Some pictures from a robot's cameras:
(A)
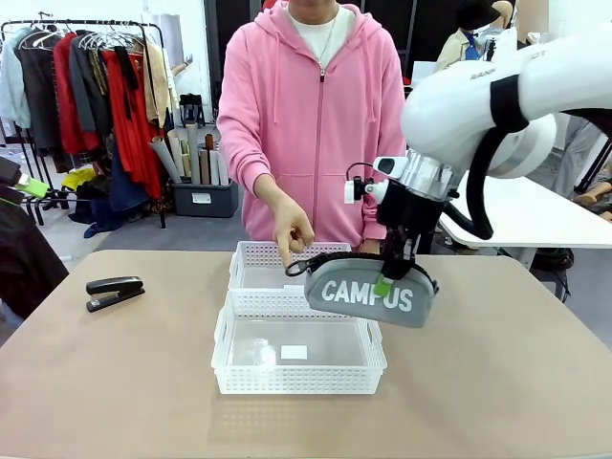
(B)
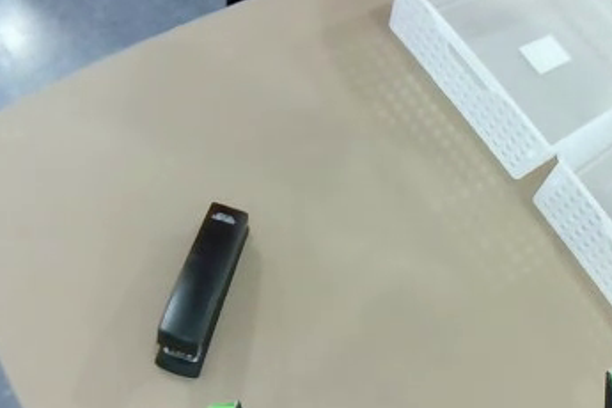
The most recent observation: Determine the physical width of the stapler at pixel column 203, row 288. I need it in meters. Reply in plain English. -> 0.034 metres, roughly.
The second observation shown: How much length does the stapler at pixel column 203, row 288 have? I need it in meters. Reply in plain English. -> It's about 0.119 metres long.
